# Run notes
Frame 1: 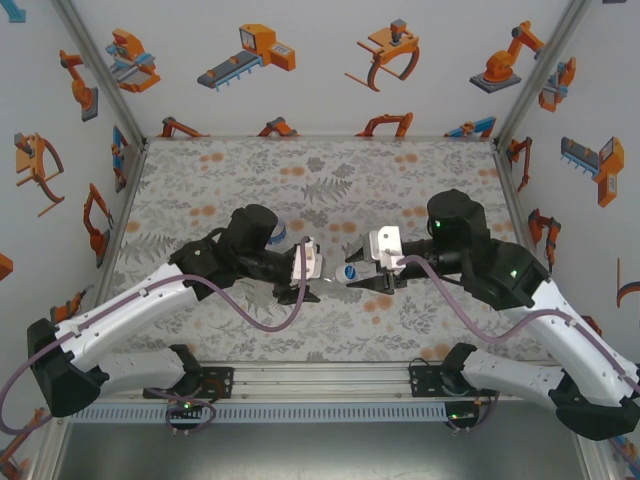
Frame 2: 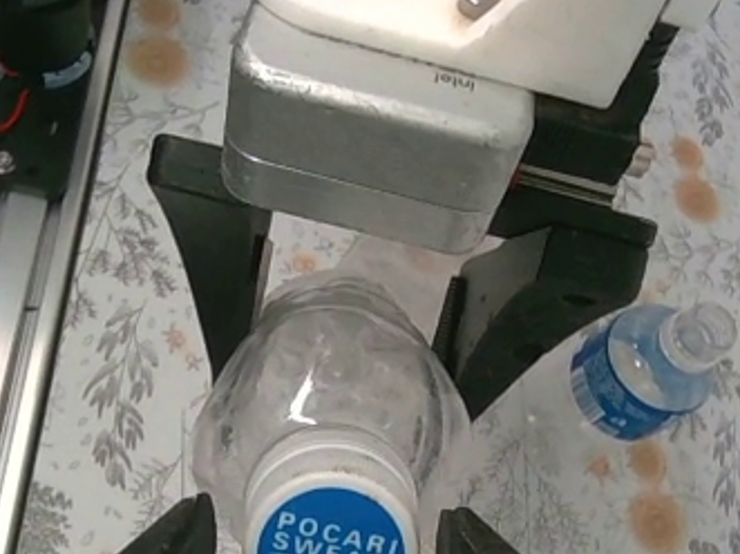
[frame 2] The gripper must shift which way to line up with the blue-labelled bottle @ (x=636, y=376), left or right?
Right, I think.

